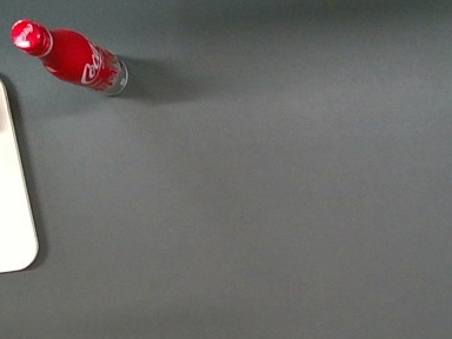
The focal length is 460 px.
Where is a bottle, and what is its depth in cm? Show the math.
Position in the image: (68, 55)
Edges: (58, 78), (79, 35)
Apparent span = sqrt((79 - 58)**2 + (78 - 35)**2) = 48 px
Real span ~ 5.0 cm
Depth = focal length * real span / apparent span = 460 * 5.0 / 48 = 47.9 cm
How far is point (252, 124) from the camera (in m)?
0.583
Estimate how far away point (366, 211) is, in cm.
59.6
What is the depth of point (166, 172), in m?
0.594
